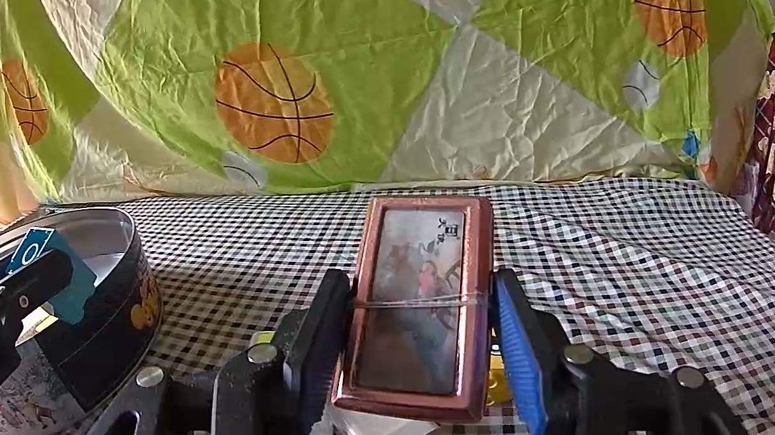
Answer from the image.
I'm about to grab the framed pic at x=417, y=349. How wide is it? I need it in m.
0.039
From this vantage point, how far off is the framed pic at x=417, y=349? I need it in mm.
100
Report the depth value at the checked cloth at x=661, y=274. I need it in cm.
29.0
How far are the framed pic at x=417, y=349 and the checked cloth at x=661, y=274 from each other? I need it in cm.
29.1
